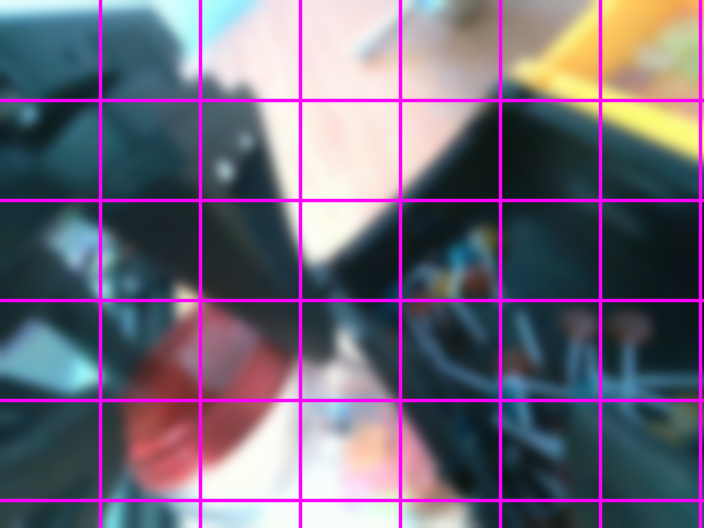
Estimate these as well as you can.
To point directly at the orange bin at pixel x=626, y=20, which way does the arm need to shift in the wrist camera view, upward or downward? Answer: up
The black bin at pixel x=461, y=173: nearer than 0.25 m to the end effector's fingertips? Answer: yes
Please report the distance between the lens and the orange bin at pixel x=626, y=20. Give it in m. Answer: about 0.23 m
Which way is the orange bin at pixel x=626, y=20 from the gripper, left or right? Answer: right
